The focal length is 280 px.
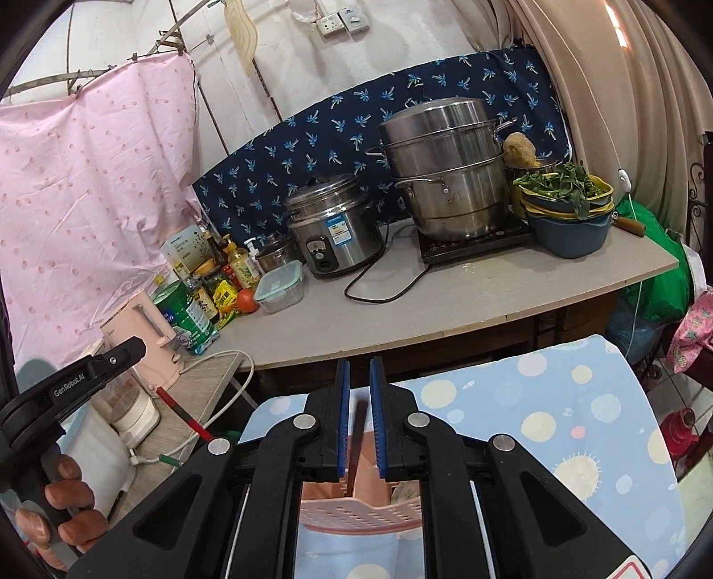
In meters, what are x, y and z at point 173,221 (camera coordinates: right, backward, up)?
(-0.740, -0.893, 0.313)

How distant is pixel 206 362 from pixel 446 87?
107.7 centimetres

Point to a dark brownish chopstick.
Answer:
[356,445]

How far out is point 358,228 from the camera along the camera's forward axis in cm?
73.0

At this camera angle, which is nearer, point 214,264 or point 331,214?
point 331,214

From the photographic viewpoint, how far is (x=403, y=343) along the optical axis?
479 millimetres

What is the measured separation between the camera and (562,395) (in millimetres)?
283

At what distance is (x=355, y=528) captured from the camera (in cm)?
23.3

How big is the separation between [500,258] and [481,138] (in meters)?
0.27

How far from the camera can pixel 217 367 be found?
56.8 cm

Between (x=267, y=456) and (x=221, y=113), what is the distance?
1292mm

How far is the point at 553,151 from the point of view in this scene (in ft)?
2.01

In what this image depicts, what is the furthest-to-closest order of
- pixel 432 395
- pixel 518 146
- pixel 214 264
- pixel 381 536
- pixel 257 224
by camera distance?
1. pixel 257 224
2. pixel 214 264
3. pixel 518 146
4. pixel 432 395
5. pixel 381 536

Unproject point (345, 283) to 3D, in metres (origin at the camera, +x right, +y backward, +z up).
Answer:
(-0.035, -0.747, 0.043)

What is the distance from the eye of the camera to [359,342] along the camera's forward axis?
51.3cm

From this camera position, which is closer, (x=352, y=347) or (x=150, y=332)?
(x=352, y=347)

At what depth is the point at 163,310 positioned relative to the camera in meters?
0.63

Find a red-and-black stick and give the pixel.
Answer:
(185, 413)

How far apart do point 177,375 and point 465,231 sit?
0.80 meters
